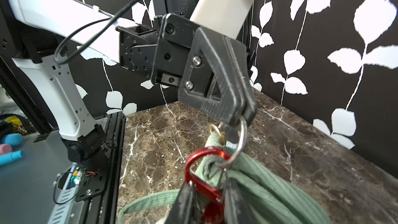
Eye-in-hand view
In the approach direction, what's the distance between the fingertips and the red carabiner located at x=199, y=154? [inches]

0.4 inches.

